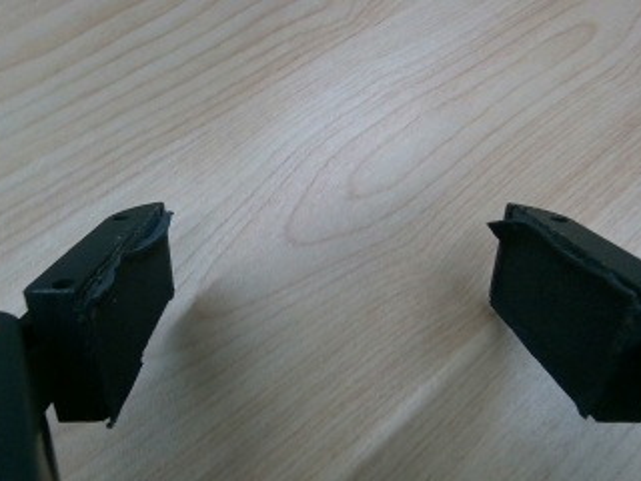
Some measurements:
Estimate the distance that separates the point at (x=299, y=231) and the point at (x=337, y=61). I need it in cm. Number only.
6

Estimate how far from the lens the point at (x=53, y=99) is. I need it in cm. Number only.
14

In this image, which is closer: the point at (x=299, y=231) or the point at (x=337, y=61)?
point at (x=299, y=231)

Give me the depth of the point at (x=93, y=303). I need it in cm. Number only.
6

